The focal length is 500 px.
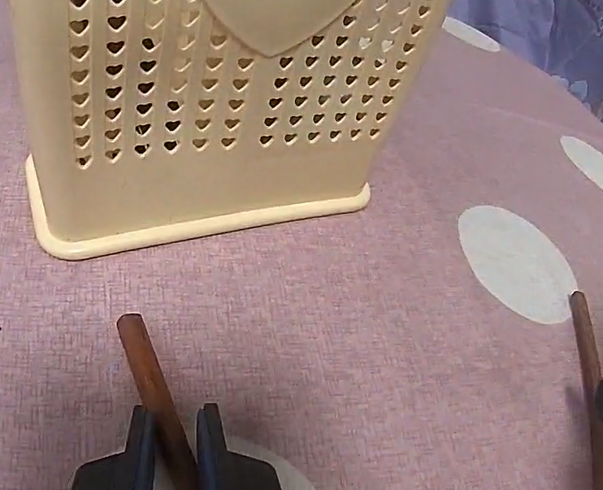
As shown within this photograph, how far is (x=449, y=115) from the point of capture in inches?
11.67

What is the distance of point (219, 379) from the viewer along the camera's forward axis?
136 mm

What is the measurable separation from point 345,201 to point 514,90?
0.264 metres

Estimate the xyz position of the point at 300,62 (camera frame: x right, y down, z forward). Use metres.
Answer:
(0.002, -0.052, 0.137)

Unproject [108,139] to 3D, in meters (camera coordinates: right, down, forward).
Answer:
(-0.052, -0.030, 0.128)

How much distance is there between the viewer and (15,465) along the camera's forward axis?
0.101m

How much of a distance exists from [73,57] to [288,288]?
0.325 feet

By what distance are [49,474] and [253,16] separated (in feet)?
0.416

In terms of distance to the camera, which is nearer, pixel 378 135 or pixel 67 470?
pixel 67 470

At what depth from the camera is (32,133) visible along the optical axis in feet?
0.386

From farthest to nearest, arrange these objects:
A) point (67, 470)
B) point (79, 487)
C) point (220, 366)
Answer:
point (220, 366)
point (67, 470)
point (79, 487)

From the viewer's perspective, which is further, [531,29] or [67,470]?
[531,29]

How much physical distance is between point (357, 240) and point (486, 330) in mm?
61

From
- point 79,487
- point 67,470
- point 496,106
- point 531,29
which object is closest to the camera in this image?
point 79,487

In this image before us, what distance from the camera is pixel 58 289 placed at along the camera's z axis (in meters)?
0.141

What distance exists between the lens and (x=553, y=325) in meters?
0.195

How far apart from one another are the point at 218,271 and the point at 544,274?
0.154 meters

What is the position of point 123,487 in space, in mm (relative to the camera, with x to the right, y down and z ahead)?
(-31, 44, 78)

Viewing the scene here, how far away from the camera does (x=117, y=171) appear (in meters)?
0.137

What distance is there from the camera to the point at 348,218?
0.200 m

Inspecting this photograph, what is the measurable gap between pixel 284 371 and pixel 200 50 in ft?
0.304

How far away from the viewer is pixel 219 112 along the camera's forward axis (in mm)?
139
